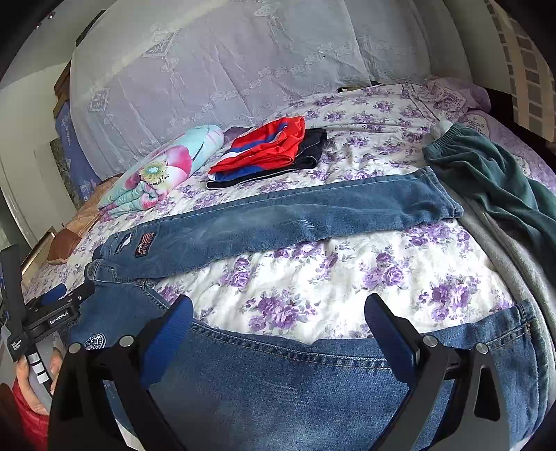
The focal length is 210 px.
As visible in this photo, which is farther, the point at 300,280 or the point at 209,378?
the point at 300,280

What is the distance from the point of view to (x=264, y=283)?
0.217m

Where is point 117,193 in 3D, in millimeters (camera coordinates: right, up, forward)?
(-529, 142, 546)

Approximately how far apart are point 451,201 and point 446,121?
253 millimetres

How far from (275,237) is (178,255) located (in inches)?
5.55

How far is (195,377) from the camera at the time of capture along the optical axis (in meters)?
0.134

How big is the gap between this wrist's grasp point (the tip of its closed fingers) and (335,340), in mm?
59

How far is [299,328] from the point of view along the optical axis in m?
0.170

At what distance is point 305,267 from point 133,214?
58.2 cm

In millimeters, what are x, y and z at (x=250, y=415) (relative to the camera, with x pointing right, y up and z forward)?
(-20, -121, 108)

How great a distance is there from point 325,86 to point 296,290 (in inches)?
25.99

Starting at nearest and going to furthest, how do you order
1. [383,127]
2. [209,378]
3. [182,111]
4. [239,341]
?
[209,378], [239,341], [383,127], [182,111]

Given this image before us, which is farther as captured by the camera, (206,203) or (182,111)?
(182,111)

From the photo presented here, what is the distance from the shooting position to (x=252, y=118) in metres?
0.730

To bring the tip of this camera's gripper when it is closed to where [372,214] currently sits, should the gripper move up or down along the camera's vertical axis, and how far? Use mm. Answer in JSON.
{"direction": "up", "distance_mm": 63}

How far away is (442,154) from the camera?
26.2 centimetres

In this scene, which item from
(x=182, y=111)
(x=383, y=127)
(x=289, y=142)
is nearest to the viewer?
(x=289, y=142)

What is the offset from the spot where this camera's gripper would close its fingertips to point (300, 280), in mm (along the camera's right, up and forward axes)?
(20, -6, 81)

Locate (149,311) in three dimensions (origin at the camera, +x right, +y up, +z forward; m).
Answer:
(-0.150, -0.086, 0.204)

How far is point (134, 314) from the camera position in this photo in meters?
0.207

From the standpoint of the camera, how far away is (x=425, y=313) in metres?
0.139

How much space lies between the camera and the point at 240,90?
654 millimetres

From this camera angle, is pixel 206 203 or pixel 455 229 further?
pixel 206 203

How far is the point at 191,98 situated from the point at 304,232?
0.803 meters

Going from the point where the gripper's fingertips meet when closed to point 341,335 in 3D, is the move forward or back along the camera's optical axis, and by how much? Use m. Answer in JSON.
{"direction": "forward", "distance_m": 0.026}

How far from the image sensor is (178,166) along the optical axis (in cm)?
55.5

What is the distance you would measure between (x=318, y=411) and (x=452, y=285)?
0.511 feet
